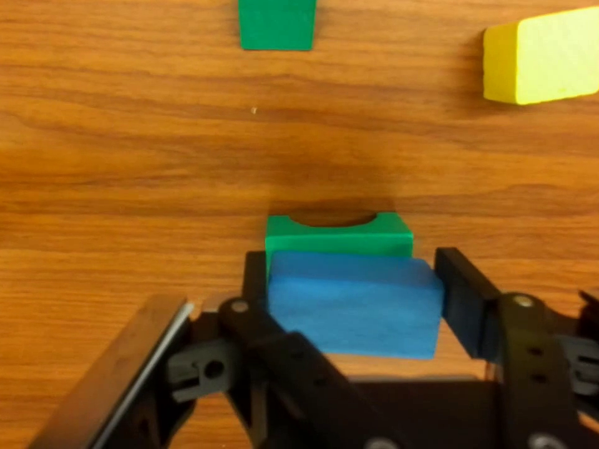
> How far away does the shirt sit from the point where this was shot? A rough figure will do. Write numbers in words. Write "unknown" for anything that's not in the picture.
unknown
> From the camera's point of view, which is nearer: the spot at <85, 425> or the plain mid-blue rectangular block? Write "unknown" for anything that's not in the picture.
The spot at <85, 425>
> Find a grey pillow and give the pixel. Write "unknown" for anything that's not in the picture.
unknown
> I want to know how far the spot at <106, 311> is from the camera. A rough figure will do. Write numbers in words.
Twenty-three centimetres
